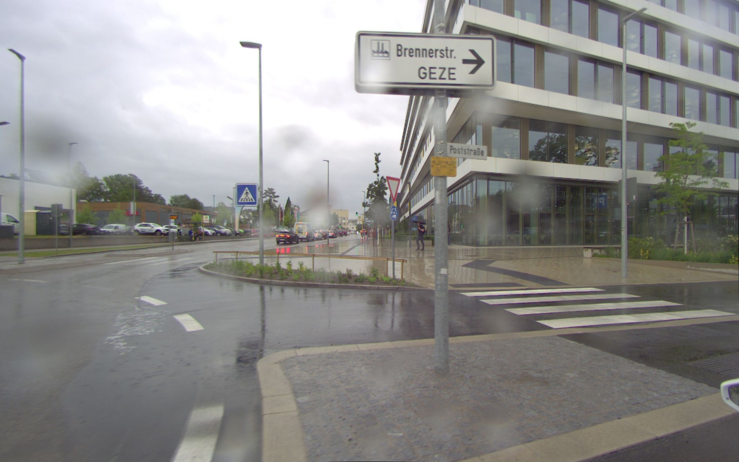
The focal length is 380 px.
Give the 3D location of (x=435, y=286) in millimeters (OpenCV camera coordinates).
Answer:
(681, 538, 4052)

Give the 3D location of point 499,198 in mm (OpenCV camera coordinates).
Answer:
(1389, -375, 4143)

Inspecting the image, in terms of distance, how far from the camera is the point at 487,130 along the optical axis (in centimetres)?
417

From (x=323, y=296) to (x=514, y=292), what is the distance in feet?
17.2

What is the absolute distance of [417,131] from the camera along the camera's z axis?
161 inches

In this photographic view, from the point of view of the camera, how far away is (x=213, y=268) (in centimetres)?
1301

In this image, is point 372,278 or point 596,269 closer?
point 372,278

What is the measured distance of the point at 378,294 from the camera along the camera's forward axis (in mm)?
11601

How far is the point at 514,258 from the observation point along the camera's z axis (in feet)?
48.5

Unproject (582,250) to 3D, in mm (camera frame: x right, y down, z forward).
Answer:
(10300, 782, 18545)

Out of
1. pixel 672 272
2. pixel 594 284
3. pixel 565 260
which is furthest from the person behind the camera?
pixel 565 260

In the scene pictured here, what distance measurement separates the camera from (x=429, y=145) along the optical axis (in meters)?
4.16

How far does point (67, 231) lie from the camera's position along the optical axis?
30.6 metres

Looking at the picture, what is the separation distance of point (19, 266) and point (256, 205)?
8247mm

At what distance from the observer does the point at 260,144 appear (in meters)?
13.9

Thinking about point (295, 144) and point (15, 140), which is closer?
point (295, 144)

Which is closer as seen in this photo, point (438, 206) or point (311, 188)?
point (438, 206)

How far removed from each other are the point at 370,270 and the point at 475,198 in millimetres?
7768

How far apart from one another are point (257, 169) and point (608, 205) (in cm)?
3056

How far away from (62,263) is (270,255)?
7853mm

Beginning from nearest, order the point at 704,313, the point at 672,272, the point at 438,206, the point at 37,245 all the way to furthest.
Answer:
the point at 438,206, the point at 704,313, the point at 672,272, the point at 37,245

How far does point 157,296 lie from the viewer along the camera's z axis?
848cm

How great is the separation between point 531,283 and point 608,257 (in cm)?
788
